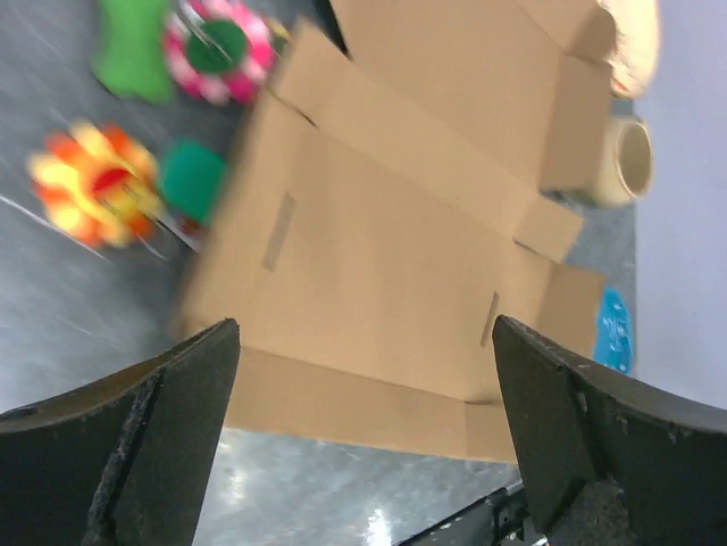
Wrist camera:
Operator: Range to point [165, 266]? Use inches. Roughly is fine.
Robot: 12
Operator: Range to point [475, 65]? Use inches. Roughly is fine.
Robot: 18
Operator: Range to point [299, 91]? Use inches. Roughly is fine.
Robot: 13
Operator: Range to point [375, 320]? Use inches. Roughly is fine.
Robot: 16
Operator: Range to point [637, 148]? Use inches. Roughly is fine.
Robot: 20
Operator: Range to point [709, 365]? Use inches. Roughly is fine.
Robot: 26
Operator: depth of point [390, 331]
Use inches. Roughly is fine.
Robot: 16
